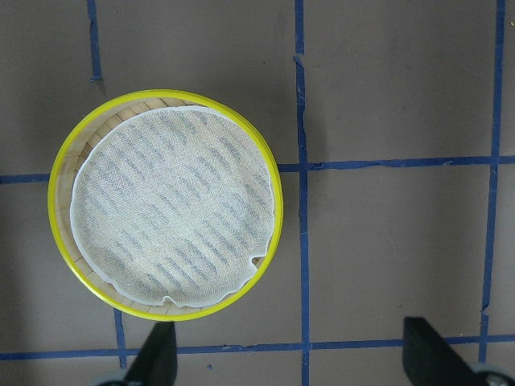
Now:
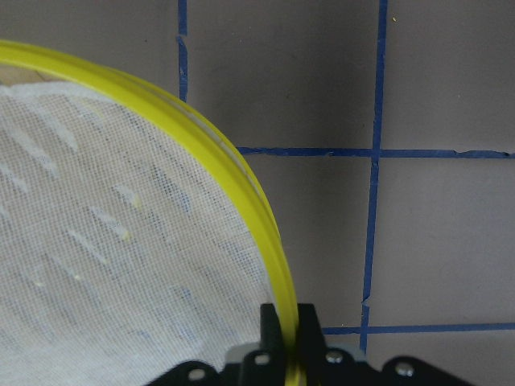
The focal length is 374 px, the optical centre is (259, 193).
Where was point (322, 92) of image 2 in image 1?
[439, 101]
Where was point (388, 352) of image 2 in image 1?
[508, 360]
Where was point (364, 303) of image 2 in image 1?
[484, 312]
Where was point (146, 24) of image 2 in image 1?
[265, 46]
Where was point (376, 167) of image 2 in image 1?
[496, 174]
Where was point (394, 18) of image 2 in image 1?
[512, 23]
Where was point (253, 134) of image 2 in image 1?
[370, 147]
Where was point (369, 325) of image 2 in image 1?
[489, 334]
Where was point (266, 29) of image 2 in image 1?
[382, 42]
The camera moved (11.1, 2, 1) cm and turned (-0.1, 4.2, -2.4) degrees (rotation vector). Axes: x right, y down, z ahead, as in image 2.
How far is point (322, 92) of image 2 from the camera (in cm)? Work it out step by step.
In image 1: (439, 101)
Lens distortion: small
Corrected for the turn = (439, 101) rotated by (0.1, -4.2, 2.4) degrees = (410, 110)
Parallax in x = 410 − 322 = 88 px
Pixels from centre = 410 − 259 = 151 px
Depth = (focal length × move right − pixels from centre × move ahead) / parallax = (374 × 11.1 − 151 × 1) / 88 = (4151.4 − 151) / 88 = 4000.4 / 88 = 45.5 cm
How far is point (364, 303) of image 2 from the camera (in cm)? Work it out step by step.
In image 1: (484, 312)
Lens distortion: small
Corrected for the turn = (484, 312) rotated by (0.1, -4.2, 2.4) degrees = (443, 315)
Parallax in x = 443 − 364 = 79 px
Pixels from centre = 443 − 259 = 184 px
Depth = (focal length × move right − pixels from centre × move ahead) / parallax = (374 × 11.1 − 184 × 1) / 79 = (4151.4 − 184) / 79 = 3967.4 / 79 = 50.2 cm
